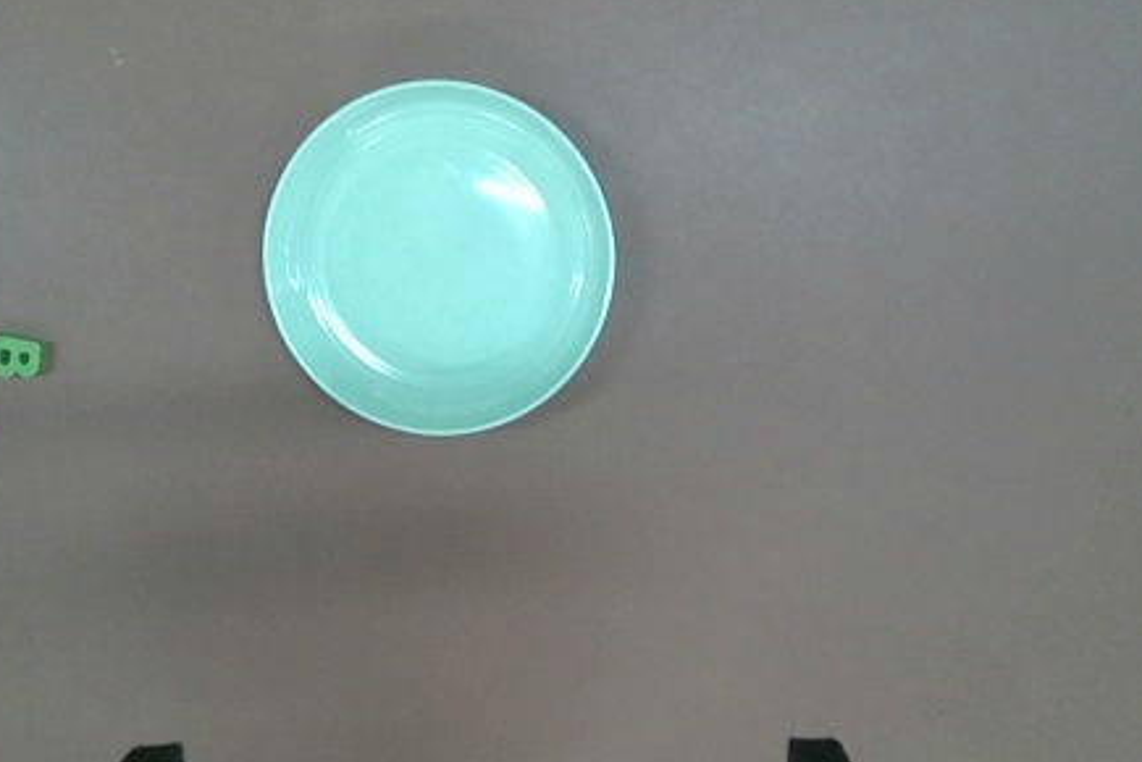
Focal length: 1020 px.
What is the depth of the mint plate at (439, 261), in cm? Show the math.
Physical size ≈ 19.8 cm
Opposite edges: (439, 82), (439, 434)
Size in the image = 434 − 82 = 352 px
Depth = focal length × physical size / size in the image = 1020 × 19.8 / 352 = 57.4 cm
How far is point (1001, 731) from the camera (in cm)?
63.0
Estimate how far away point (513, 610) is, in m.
0.626
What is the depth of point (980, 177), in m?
0.579
